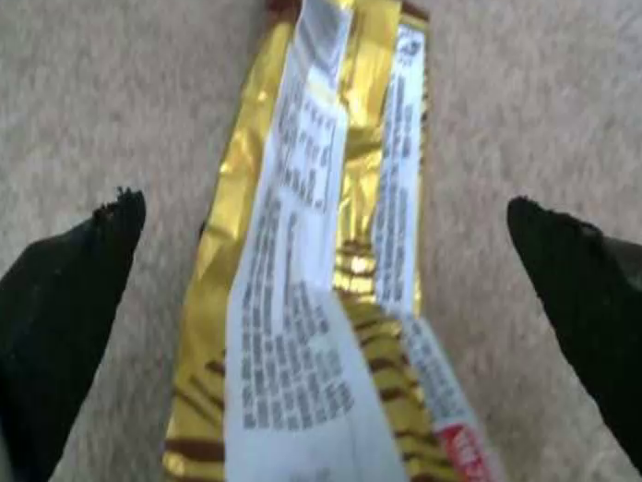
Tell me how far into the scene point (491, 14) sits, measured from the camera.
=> 8.3 inches
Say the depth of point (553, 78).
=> 7.8 inches
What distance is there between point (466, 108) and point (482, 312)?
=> 2.7 inches
